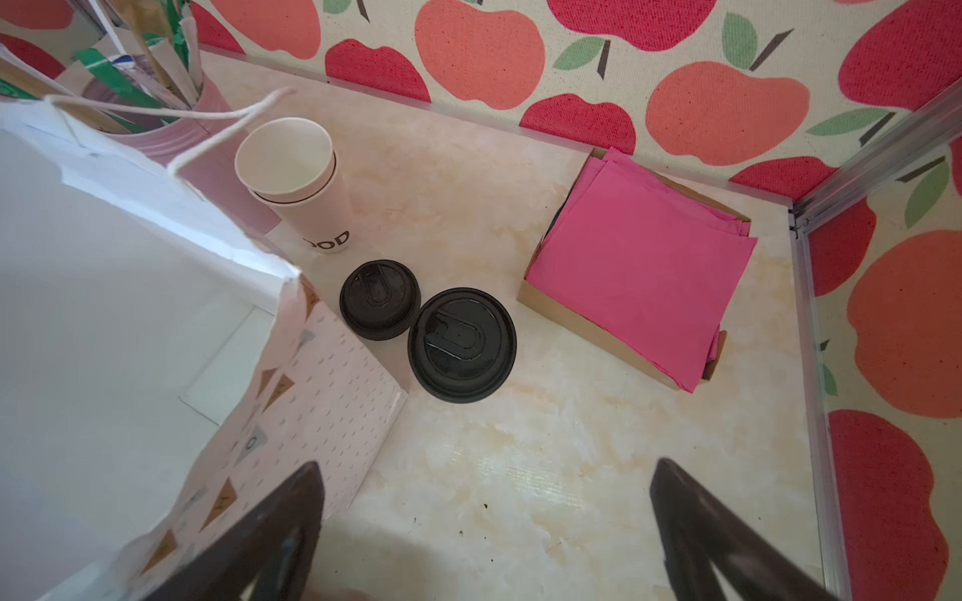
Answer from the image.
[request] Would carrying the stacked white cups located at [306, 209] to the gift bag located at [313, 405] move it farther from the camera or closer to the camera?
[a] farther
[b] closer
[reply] [b]
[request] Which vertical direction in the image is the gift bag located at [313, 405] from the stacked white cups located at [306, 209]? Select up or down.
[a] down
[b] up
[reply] [a]
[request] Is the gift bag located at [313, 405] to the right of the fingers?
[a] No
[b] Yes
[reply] [a]
